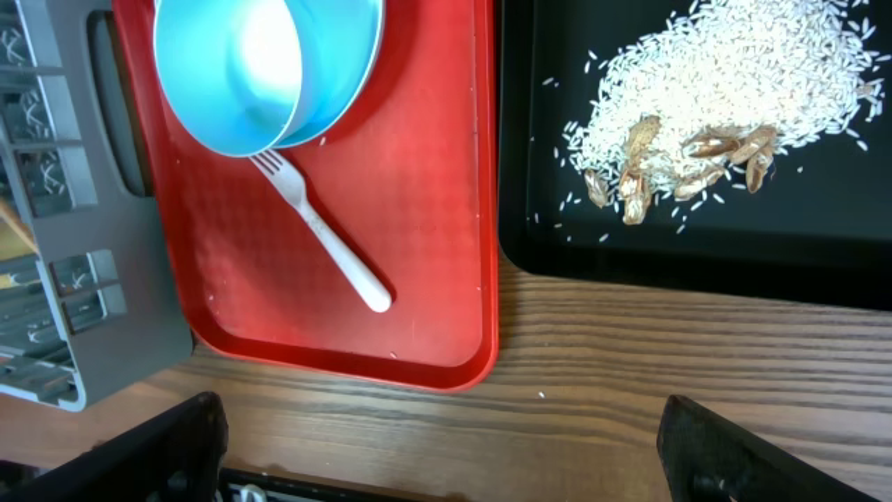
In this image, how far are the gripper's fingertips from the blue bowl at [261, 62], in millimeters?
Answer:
321 mm.
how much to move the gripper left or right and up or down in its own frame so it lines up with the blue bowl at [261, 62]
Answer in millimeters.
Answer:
The alignment correction needed for the blue bowl at [261, 62] in the gripper's own frame is 135 mm to the left and 60 mm up.
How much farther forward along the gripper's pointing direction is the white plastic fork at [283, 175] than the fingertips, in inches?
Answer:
The white plastic fork at [283, 175] is 10.5 in ahead.
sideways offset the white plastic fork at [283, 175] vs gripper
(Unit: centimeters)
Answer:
12.3 cm to the left or so.
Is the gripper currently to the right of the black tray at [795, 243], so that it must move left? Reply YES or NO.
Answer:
NO.
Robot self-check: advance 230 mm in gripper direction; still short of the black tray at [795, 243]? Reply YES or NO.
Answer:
NO.
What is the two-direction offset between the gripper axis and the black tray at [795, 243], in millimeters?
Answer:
To line the gripper up with the black tray at [795, 243] in its own frame, it should move 196 mm to the right and 29 mm down.
